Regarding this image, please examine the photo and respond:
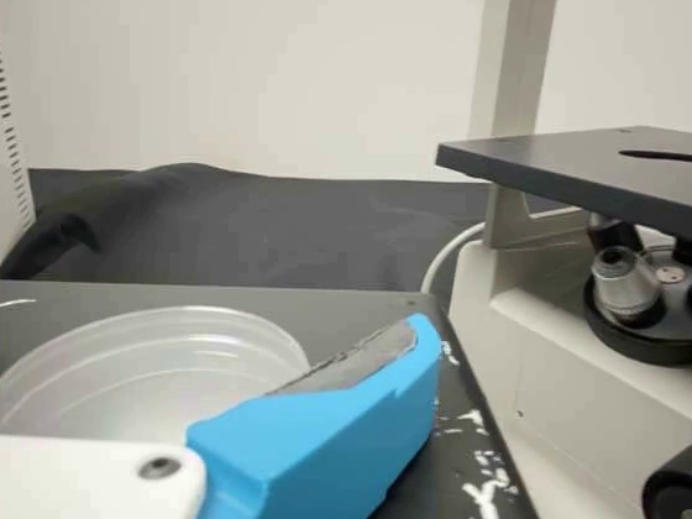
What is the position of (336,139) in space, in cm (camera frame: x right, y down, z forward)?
(-2.1, -27.4, 123.1)

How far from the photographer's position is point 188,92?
1221mm

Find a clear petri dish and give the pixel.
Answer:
[136, 371]

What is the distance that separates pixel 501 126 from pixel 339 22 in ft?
2.884

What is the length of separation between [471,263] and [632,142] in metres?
0.116

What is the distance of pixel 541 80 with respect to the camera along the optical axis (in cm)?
35.8

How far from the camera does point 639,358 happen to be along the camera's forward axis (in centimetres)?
26.4

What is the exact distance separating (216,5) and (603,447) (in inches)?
44.75

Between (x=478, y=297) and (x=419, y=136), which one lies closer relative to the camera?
(x=478, y=297)

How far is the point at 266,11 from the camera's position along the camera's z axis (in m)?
1.132

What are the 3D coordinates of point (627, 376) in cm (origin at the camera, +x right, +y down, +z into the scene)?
(13.6, 5.7, 25.8)

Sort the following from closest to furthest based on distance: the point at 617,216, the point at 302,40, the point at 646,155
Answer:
the point at 617,216 → the point at 646,155 → the point at 302,40

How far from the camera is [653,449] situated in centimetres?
25.0

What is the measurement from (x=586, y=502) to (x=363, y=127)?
40.37 inches

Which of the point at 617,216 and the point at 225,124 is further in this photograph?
the point at 225,124

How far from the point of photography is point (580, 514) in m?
0.284

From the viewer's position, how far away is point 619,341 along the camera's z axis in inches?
10.55

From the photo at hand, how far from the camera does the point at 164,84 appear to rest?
4.004 feet
